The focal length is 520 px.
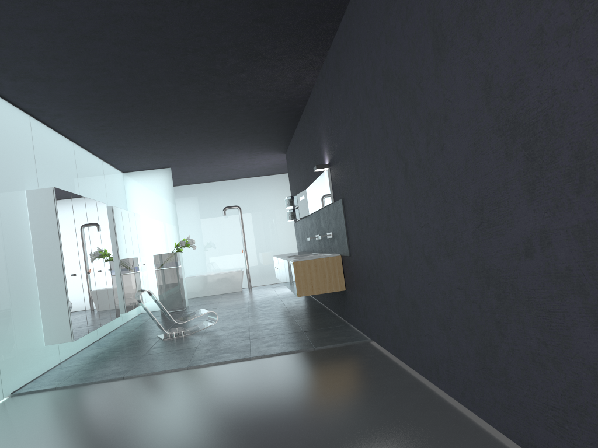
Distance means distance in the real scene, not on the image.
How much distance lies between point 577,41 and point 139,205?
12.9 m

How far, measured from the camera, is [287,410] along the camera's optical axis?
4249mm

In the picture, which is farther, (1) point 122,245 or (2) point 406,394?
(1) point 122,245

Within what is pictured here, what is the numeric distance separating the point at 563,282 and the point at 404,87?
2277mm

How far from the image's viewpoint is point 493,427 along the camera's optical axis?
130 inches

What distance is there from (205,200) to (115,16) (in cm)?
1279

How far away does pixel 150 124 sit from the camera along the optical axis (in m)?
9.31

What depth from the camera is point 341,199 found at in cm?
717

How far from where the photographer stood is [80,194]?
9.83m

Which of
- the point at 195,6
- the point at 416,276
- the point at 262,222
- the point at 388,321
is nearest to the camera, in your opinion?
the point at 416,276

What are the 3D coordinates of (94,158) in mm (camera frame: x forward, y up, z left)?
(11150, 1645, 4408)

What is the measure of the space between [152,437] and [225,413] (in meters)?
0.64

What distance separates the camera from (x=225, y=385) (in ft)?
17.5

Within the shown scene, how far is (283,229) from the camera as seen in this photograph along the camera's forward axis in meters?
18.0

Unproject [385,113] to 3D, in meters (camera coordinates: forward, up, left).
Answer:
(4.73, 1.11, -0.79)

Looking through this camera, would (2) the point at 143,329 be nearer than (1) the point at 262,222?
Yes

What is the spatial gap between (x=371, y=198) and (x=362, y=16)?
1832 millimetres

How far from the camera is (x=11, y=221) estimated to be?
6.77 metres

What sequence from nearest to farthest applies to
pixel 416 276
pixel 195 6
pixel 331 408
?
pixel 331 408
pixel 416 276
pixel 195 6

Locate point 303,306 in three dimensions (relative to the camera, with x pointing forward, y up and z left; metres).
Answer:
(10.73, -1.48, -0.10)

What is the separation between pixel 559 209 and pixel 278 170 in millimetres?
15153

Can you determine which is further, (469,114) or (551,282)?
(469,114)

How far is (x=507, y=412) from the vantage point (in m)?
3.08
